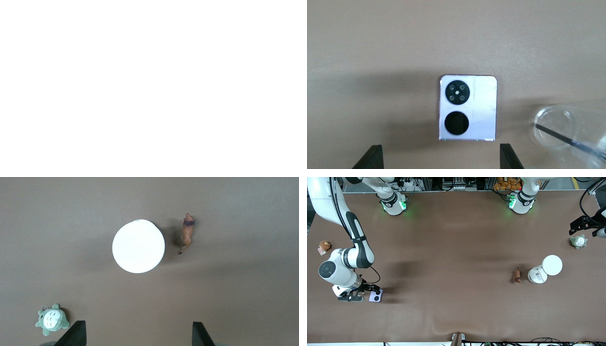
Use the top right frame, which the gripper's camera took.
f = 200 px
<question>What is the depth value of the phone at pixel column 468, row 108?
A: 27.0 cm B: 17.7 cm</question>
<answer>A</answer>
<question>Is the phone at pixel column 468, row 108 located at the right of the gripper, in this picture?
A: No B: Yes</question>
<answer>B</answer>
